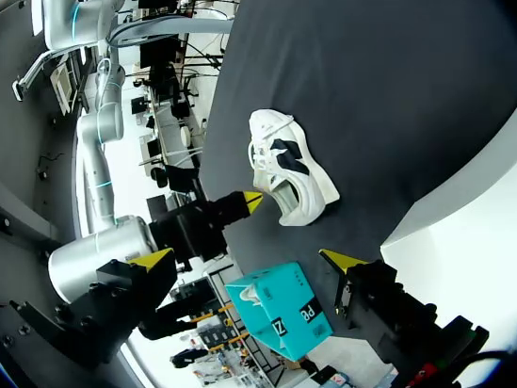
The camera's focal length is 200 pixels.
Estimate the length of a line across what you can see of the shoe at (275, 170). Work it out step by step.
Physical size ~ 13.1 cm
Edge pixels: (254, 183), (309, 151)
Size in pixels = sqrt((309 - 254)**2 + (183 - 151)**2) = 64 px
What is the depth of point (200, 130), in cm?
356.8
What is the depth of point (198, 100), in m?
3.25
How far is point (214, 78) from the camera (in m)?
2.48
